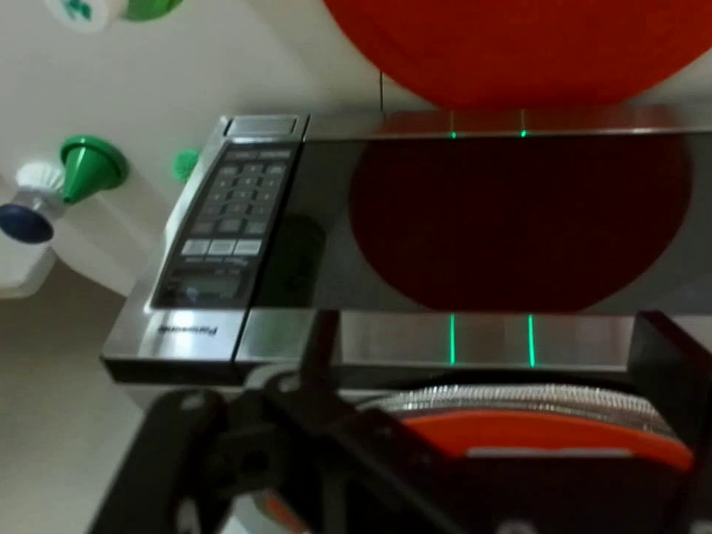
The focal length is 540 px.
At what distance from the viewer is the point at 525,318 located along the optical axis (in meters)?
0.325

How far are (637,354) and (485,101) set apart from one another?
0.396 m

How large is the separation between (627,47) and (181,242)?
0.400 m

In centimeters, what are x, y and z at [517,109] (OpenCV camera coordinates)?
(14.6, -14.2, 48.4)

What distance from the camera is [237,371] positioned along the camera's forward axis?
34.0 cm

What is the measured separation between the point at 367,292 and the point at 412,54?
24.5 centimetres

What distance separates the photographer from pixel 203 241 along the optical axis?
40.7 centimetres

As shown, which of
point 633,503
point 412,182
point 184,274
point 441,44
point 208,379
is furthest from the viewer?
point 441,44

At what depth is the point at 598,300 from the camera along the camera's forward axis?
0.329 metres

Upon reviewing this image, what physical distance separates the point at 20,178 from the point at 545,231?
22.56 inches

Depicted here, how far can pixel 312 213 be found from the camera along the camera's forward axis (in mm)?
417

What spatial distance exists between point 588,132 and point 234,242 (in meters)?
0.302

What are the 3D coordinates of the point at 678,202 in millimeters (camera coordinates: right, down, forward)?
(233, -47, 380)

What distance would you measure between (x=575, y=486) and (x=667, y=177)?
0.386 m

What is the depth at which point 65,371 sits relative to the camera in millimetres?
915

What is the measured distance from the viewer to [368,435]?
0.300 feet

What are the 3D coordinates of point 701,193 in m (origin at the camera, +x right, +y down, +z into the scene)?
(0.252, -0.053, 0.383)

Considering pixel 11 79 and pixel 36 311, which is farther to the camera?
pixel 36 311

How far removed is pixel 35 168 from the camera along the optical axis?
2.080 ft

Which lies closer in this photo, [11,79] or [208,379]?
[208,379]

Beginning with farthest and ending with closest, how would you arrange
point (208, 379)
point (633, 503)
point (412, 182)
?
point (412, 182) > point (208, 379) > point (633, 503)

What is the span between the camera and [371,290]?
14.02 inches

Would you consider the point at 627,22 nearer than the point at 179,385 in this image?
No
